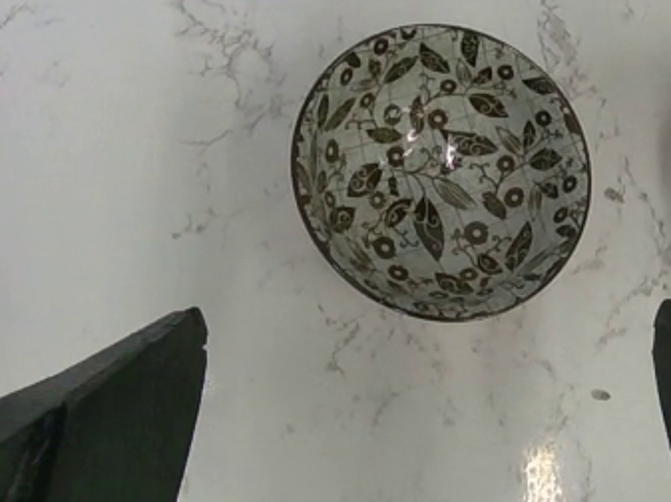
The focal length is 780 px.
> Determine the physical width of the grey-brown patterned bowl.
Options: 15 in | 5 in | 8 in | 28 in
5 in
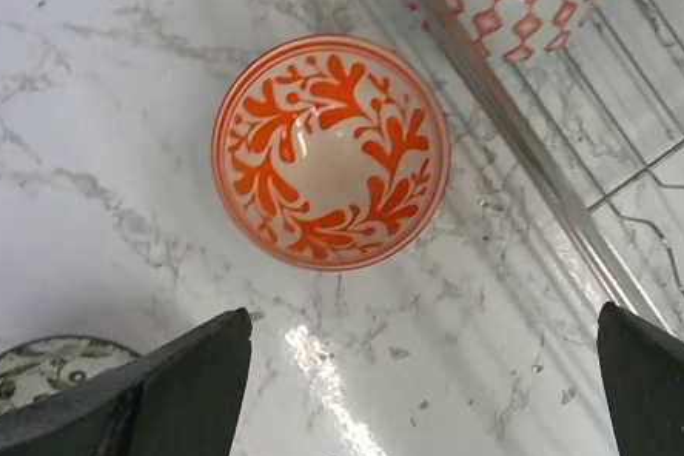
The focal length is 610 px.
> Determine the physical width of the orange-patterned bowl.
4 in
